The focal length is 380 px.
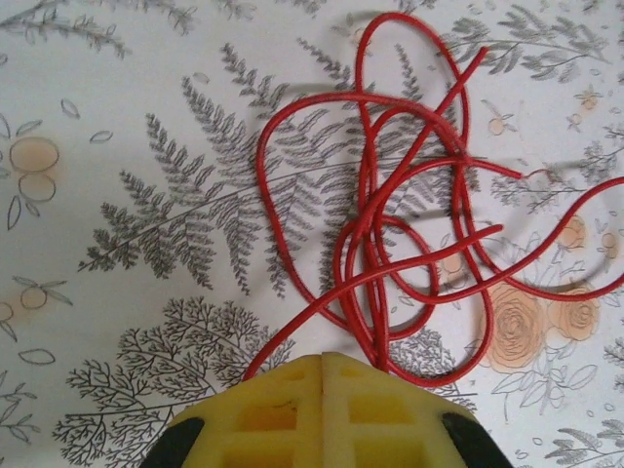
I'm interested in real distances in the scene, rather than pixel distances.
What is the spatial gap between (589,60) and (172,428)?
0.245 m

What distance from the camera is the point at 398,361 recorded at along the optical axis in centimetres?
15.0

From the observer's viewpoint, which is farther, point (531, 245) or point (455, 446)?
point (531, 245)

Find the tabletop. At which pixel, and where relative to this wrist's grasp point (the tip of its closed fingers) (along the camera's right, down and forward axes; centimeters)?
(117,118), offset (-6.6, -7.2, 2.9)

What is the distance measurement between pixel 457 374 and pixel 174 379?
0.111m

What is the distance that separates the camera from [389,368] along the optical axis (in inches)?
5.62

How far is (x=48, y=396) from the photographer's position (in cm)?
11.2

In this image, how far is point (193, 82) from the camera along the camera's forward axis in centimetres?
13.1

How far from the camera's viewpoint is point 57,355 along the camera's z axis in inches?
4.48

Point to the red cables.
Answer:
(370,323)

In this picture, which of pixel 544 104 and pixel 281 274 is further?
pixel 544 104

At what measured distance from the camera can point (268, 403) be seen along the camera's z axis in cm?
7.2

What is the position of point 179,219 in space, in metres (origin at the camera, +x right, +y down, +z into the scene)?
(-0.045, -0.005, 0.127)

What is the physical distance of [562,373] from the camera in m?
0.177

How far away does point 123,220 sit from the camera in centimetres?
12.2

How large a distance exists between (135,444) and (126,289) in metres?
0.049

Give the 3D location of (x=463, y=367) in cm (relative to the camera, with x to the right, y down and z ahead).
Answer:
(6.2, 5.6, 15.8)

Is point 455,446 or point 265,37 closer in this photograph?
point 455,446

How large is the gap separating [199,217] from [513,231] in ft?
0.449
